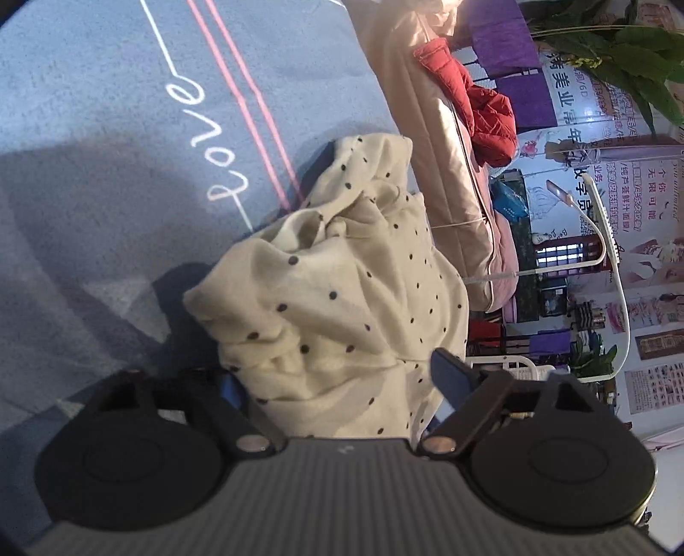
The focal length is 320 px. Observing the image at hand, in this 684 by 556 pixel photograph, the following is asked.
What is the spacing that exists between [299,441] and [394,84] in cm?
86.5

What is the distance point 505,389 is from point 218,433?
0.254ft

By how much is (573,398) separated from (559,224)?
3725 millimetres

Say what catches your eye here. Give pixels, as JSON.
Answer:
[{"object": "blue blanket", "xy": [107, 192]}]

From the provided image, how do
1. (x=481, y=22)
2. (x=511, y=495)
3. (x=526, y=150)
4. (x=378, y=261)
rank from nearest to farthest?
(x=511, y=495) → (x=378, y=261) → (x=481, y=22) → (x=526, y=150)

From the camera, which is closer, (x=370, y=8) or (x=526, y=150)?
(x=370, y=8)

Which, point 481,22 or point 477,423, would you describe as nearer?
point 477,423

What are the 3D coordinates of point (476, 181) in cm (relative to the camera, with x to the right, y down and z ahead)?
(37.5, -28.1, 83.5)

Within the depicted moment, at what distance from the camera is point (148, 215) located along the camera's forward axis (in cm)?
7.6

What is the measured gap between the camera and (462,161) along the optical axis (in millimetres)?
797

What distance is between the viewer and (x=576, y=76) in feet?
6.413

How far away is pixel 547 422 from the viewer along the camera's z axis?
62 mm

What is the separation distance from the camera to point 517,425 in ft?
0.205

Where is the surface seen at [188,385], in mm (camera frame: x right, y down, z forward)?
(-45, 30, 79)

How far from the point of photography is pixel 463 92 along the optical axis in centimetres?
71.3

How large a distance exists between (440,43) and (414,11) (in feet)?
0.367

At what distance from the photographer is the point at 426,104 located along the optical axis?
729mm

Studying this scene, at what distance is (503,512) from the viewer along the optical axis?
0.134 ft
